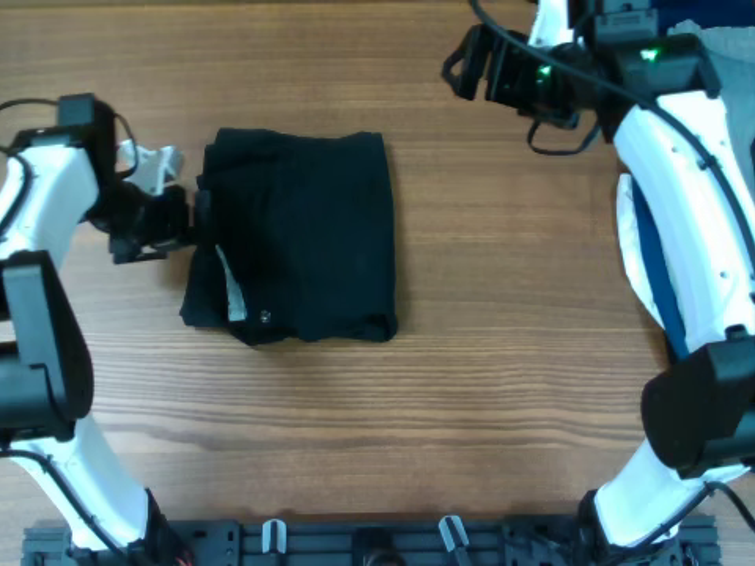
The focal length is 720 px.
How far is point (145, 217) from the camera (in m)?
0.784
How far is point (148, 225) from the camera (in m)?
0.792
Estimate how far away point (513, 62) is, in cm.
66.3
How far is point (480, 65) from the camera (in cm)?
67.3
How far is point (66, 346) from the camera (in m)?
0.504
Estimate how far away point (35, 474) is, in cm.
56.2
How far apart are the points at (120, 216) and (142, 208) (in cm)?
3.0
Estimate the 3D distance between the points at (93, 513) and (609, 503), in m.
0.463
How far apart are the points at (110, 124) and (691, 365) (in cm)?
60.8
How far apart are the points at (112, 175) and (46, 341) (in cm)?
26.0
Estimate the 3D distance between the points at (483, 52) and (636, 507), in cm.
42.8
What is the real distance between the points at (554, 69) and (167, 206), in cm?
43.7
